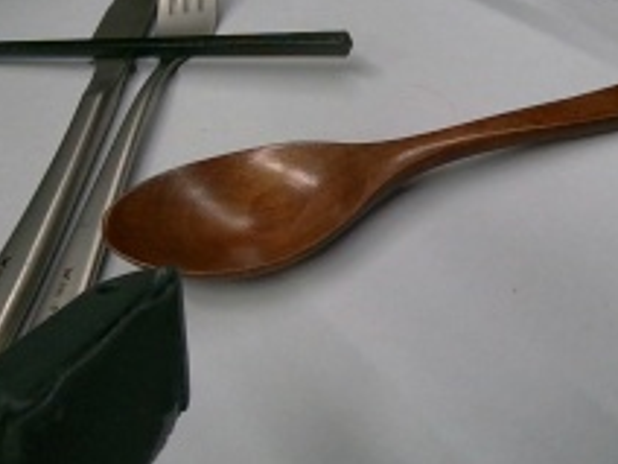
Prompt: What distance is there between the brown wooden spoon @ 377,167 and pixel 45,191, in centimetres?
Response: Roughly 10.3 cm in a straight line.

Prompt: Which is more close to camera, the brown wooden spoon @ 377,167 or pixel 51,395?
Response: I'd say pixel 51,395.

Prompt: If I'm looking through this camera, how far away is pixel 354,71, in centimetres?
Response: Close to 20.3 cm.

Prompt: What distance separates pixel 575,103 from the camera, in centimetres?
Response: Maybe 15.9 cm.

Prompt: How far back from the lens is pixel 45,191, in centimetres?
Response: Its depth is about 20.0 cm.

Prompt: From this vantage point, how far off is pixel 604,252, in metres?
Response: That's 0.137 m.

